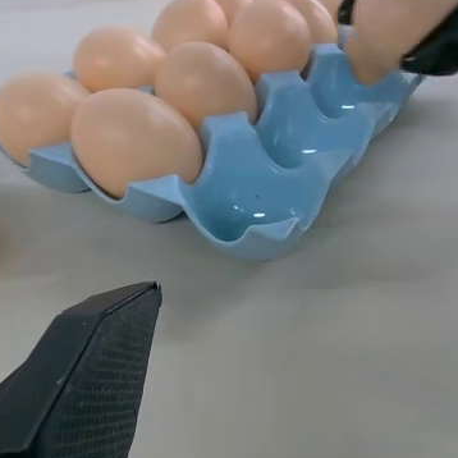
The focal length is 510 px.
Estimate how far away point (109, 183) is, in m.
0.181
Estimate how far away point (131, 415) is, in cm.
8.4
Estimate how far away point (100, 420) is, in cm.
7.1
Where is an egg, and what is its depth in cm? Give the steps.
Position in the image: (131, 137)
Edge pixels: (75, 152), (191, 126)
Size in pixels = √((191 - 75)² + (152 - 126)²) = 119 px
True size ≈ 4.2 cm
Depth = focal length · true size / size in pixels = 510 · 4.2 / 119 = 18.0 cm
